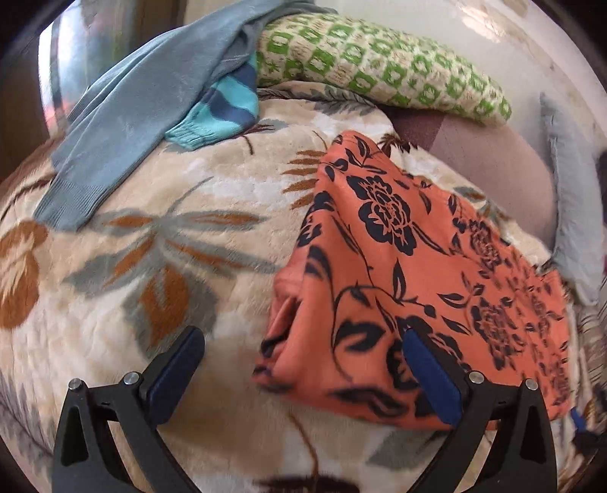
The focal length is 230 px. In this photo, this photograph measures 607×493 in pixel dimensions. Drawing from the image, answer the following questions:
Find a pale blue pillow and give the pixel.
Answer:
(573, 212)

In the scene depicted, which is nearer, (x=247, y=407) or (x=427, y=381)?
(x=427, y=381)

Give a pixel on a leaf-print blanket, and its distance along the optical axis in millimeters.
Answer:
(159, 234), 146 millimeters

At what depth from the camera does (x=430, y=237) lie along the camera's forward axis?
0.197 m

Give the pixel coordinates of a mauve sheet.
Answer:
(504, 170)

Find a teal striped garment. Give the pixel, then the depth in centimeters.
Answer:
[224,113], 25.6 centimeters

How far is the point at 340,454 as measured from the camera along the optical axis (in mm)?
102

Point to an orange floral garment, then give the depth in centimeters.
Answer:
(409,281), 15.7 centimeters

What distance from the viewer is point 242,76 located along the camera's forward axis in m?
0.257

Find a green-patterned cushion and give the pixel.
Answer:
[379,64]

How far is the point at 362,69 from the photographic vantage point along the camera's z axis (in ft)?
0.897

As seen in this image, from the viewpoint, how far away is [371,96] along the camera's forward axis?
321 mm

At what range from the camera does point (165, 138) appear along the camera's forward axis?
0.218 metres

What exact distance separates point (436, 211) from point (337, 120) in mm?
218

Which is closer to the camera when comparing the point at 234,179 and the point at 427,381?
the point at 427,381

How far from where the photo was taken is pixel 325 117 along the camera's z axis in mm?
320

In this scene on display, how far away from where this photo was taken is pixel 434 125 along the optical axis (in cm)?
35.9

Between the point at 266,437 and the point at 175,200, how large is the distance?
0.184 metres

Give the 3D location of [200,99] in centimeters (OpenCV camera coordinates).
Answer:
(-14.3, -22.8, 24.6)

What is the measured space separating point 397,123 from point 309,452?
53.8cm

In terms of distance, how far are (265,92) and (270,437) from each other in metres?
0.435

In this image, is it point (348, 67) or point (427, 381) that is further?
point (348, 67)

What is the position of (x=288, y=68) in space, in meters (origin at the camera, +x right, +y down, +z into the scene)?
(-0.023, -0.317, 0.284)
